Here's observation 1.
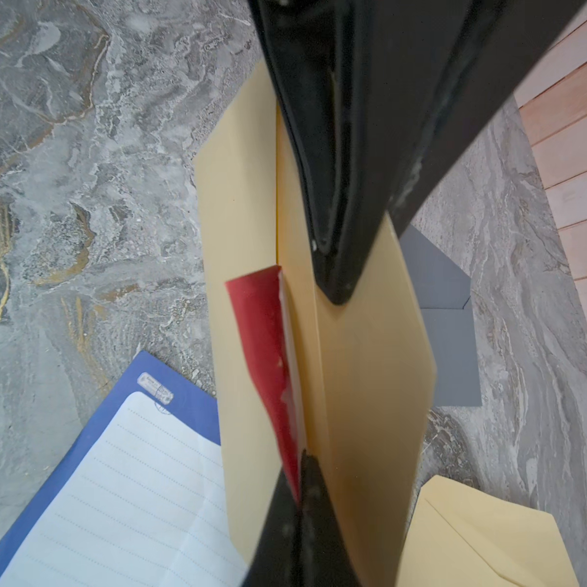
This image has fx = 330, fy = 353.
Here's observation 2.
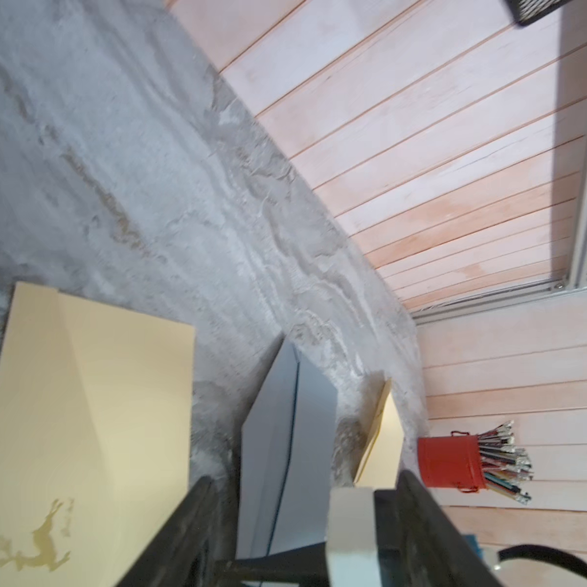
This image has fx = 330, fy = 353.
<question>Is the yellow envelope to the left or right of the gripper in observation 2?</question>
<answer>Left.</answer>
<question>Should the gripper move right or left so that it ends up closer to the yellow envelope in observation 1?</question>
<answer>Right.</answer>
